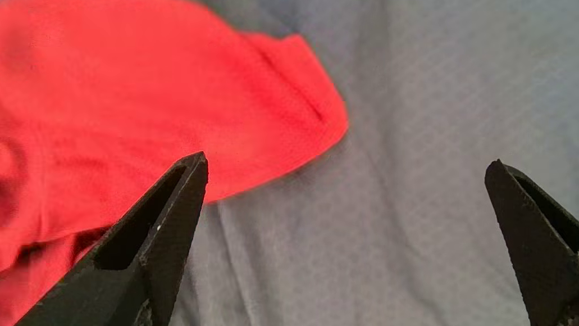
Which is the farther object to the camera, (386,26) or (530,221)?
(386,26)

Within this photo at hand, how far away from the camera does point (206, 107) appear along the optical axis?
0.626ft

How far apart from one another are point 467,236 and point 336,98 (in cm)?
10.9

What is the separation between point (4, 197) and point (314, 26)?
19.4 cm

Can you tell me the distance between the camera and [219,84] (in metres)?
0.187

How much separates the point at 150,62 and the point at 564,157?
8.95 inches

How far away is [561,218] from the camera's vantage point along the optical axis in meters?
0.083

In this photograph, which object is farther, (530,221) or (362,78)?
(362,78)

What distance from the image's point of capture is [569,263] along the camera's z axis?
0.238ft

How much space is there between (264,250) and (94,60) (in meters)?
0.131

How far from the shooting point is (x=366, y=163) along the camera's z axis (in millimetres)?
190

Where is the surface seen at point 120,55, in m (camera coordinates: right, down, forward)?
(-0.084, -0.053, 0.190)

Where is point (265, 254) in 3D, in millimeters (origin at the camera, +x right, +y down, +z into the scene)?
(-13, 50, 199)

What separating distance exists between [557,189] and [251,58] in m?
0.184

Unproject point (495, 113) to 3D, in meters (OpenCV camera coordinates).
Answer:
(0.112, -0.027, 0.189)

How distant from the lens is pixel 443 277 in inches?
7.96

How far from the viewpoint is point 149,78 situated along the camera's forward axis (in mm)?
190

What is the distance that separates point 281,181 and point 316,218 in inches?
1.07

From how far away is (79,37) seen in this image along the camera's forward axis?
19.1 centimetres

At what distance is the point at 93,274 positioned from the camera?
0.237ft
